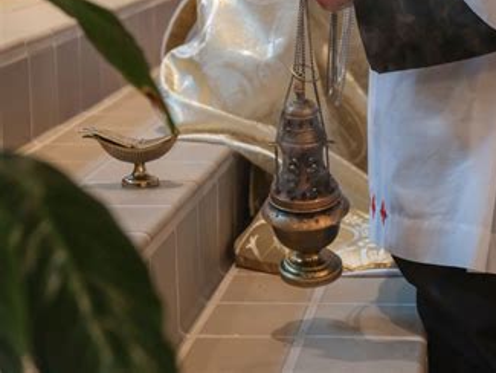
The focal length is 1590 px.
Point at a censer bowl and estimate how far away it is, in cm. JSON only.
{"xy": [307, 242], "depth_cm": 206.0}
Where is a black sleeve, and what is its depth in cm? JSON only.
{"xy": [412, 9], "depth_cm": 190.6}
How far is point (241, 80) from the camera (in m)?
2.515
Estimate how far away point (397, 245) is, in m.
2.048
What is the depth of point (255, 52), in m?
2.515
